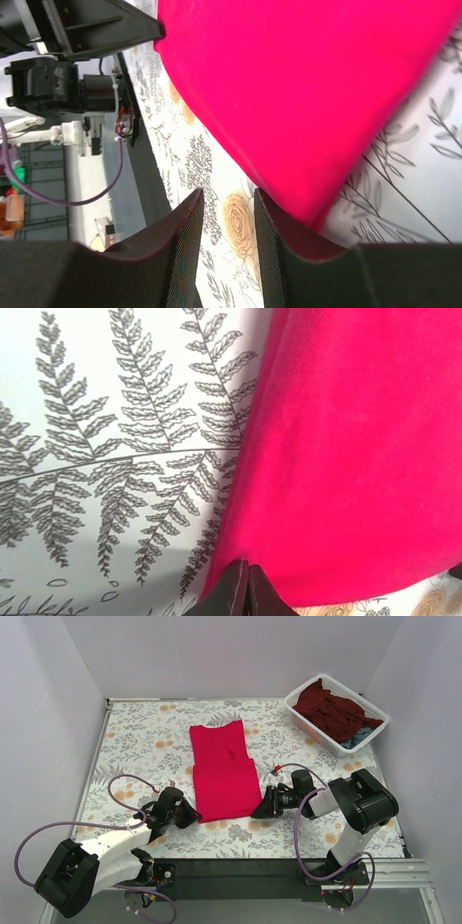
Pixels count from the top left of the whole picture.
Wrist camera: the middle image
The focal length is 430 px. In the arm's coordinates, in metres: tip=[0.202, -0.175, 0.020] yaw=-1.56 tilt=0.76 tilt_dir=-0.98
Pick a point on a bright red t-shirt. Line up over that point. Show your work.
Bright red t-shirt: pixel (412, 417)
Where the gripper would land: (235, 566)
Error right in the image ≈ 0.088 m
Error up in the image ≈ 0.040 m
Image right, in the arm's axes = (cos(yaw), sin(yaw)) = (cos(-1.56), sin(-1.56)) = (0.011, -1.000)
Image up, in the arm's axes = (-sin(yaw), cos(yaw)) = (1.000, 0.011)
Move = error right × image right + error up × image up = 0.088 × (0.011, -1.000) + 0.040 × (1.000, 0.011) = (0.041, -0.088) m
Target = tip + move = (0.202, -0.175) + (0.041, -0.088) = (0.243, -0.263) m
Length of the move = √(0.041² + (-0.088)²) = 0.097 m
Lined up before moving (within 0.02 m)? 0.097 ≥ 0.02, so no
